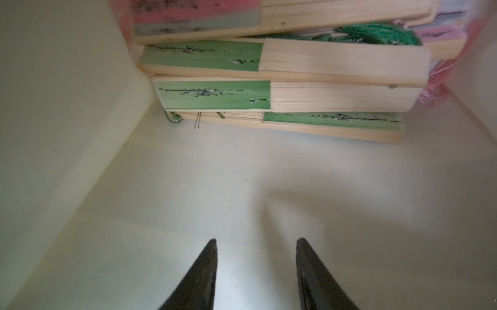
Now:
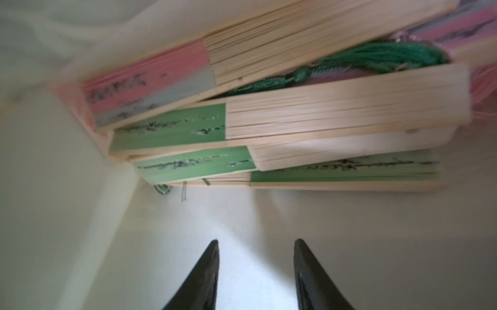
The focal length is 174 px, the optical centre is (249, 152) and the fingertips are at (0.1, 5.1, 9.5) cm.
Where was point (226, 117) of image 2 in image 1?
[262, 53]
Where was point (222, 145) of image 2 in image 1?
[253, 74]
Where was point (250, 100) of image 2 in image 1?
[284, 43]
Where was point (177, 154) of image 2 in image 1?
[204, 81]
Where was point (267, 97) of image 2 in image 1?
[298, 44]
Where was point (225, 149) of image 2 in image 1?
[251, 83]
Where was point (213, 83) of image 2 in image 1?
[258, 22]
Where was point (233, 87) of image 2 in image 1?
[274, 30]
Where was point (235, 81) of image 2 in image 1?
[278, 24]
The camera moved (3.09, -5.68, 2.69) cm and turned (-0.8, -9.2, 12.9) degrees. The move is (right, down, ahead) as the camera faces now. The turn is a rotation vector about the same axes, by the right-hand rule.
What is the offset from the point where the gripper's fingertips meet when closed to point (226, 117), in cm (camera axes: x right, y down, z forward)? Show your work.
In image 1: (262, 53)
Lens distortion: small, but non-square pixels can throw off triangulation
Depth by eye ≈ 11.2 cm
Right of the camera ≈ -1.5 cm
Down from the camera ≈ -2.1 cm
From the fingertips = (right, down, depth) - fingertips = (-1.5, -2.1, 11.2) - (0.1, 5.1, 9.5) = (-1.6, -7.2, 1.7) cm
Would the fingertips close on that exact spot? no
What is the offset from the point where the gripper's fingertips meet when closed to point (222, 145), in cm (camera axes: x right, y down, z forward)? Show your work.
In image 1: (253, 74)
Lens distortion: small, but non-square pixels can throw off triangulation
Depth by eye ≈ 10.9 cm
Right of the camera = (x - centre x) * depth / focal length = (222 - 249) * 10.9 / 174 = -1.7 cm
Down from the camera = (y - centre y) * depth / focal length = (145 - 152) * 10.9 / 174 = -0.4 cm
From the fingertips = (right, down, depth) - fingertips = (-1.7, -0.4, 10.9) - (0.1, 5.1, 9.5) = (-1.8, -5.5, 1.4) cm
Would the fingertips close on that exact spot? no
